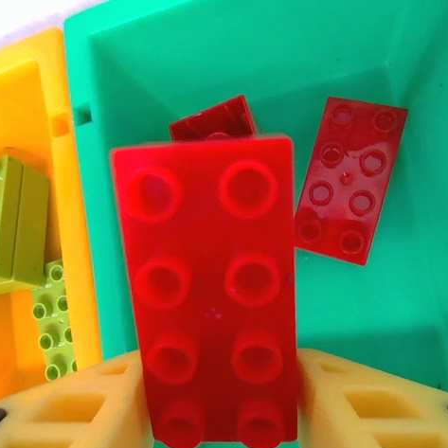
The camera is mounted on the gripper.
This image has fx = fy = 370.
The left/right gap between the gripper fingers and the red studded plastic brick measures 0.3 centimeters left.
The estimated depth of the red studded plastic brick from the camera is 6.9 centimeters.
